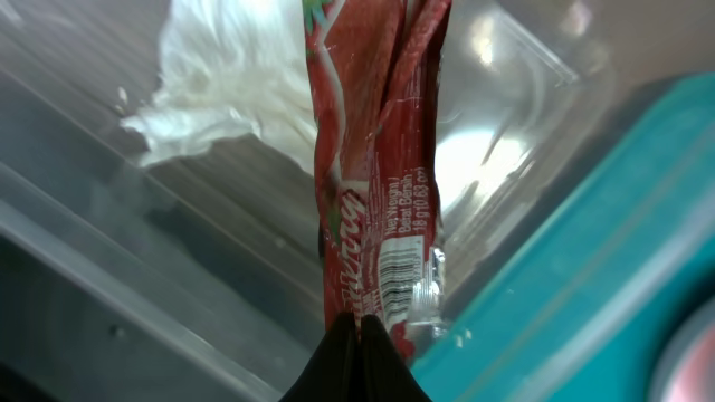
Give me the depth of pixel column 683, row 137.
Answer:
19.0 cm
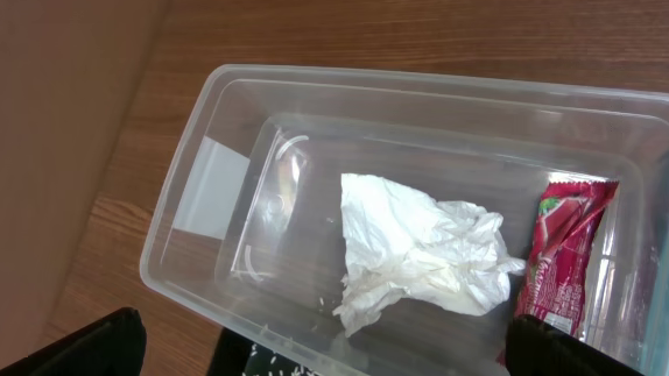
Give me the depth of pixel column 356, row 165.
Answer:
35.0 cm
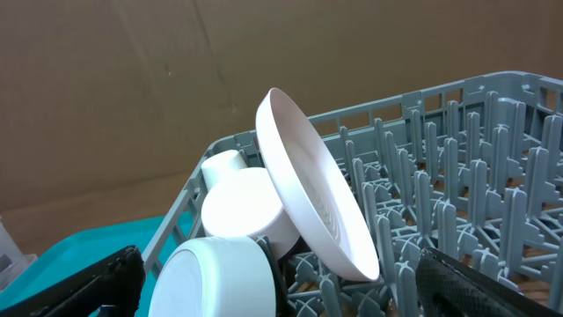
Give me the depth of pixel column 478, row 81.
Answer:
43.6 cm
